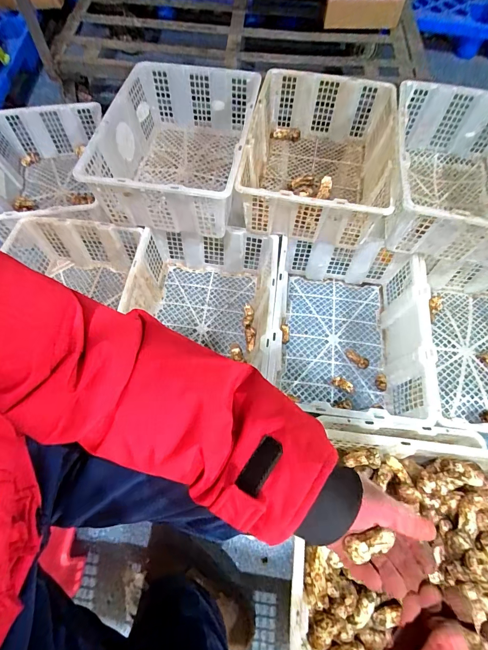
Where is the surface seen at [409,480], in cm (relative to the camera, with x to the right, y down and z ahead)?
(24.8, 23.3, 50.0)

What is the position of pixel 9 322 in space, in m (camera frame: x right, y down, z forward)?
(-0.161, -0.002, 0.229)

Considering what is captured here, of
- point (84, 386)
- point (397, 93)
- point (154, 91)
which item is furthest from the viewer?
point (154, 91)

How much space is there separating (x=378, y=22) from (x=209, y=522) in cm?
141.1

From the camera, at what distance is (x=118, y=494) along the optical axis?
0.348m

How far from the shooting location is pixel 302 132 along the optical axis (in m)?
0.983

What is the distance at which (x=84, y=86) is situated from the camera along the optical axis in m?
1.272

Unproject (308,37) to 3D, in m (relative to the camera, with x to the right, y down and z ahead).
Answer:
(0.202, -0.894, 1.038)

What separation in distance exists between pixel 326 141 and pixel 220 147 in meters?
0.315

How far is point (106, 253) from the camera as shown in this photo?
97.1 centimetres

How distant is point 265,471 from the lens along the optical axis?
271 mm

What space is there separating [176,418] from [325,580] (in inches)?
14.58

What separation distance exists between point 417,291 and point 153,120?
940 mm

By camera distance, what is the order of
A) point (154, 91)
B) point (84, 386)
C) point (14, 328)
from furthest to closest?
point (154, 91)
point (84, 386)
point (14, 328)

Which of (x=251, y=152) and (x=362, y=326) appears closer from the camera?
(x=251, y=152)

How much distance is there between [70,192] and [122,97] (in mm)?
415

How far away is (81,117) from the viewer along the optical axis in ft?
3.870

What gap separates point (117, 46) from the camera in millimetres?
1238

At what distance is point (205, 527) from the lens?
372mm

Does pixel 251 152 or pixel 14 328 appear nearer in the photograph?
pixel 14 328

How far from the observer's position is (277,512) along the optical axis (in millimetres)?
259

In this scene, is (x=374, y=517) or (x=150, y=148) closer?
(x=374, y=517)

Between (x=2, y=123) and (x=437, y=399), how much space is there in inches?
61.08
